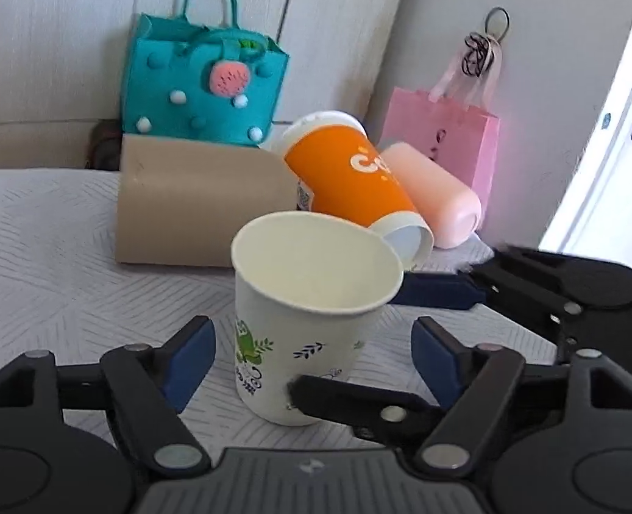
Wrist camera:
Which is farther away in this picture, the beige container at <194, 203> or the pink tumbler at <431, 191>?
1: the pink tumbler 2: the beige container
1
Which of these two is further from the camera: the orange cup at <350, 174>, the pink gift bag at <443, 142>?
1: the orange cup 2: the pink gift bag
2
When you look at this photo, can you tell me which of the two, point <307, 60> or the teal bag at <199, 87>, is positioned farther away from the camera that took it?
1: point <307, 60> 2: the teal bag at <199, 87>
1
Which one is deeper in the image, point <264, 300> or point <630, 391>?
1: point <630, 391> 2: point <264, 300>
2
depth of the paper cup at <304, 325>
1: 56 cm 2: 30 cm 3: 16 cm 4: 8 cm
3
depth of point <353, 46> relative to point <573, 319>, how much more
1: 46 cm 2: 93 cm
2
From this vantage point, how far off is point <440, 187>?
1: 25 cm 2: 56 cm 3: 37 cm
3
